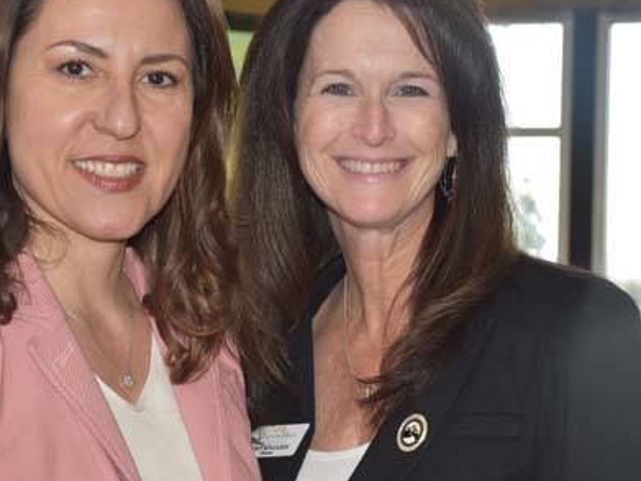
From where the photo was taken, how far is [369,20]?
2.00 metres

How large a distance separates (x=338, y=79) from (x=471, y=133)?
231 millimetres

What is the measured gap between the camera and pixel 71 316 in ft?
5.60

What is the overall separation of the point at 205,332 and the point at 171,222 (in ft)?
0.71

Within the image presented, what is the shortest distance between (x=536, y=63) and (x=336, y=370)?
6.58m

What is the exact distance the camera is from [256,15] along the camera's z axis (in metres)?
8.36

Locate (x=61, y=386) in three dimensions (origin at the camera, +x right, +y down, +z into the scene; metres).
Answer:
(-0.31, 0.17, 1.49)

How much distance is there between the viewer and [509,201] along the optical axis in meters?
2.05

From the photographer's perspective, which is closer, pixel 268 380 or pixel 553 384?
pixel 553 384

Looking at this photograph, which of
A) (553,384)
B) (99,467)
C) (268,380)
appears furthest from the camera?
(268,380)

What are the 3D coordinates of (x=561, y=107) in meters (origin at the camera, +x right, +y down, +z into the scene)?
(1.57, -0.87, 8.25)

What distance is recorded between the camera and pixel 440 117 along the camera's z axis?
201cm

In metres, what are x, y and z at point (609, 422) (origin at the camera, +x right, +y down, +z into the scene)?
(0.38, 0.24, 1.70)

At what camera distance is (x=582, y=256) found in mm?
8114

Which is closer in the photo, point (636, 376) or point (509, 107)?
point (636, 376)

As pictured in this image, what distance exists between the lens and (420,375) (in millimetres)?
1839

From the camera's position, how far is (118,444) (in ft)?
4.94

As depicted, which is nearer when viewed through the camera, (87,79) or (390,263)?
(87,79)

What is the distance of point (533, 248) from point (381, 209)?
6.53 m

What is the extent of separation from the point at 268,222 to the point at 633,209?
6.24 metres

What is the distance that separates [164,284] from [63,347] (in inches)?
16.5

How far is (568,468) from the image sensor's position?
5.55 feet

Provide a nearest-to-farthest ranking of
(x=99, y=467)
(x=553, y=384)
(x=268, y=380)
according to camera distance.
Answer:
1. (x=99, y=467)
2. (x=553, y=384)
3. (x=268, y=380)
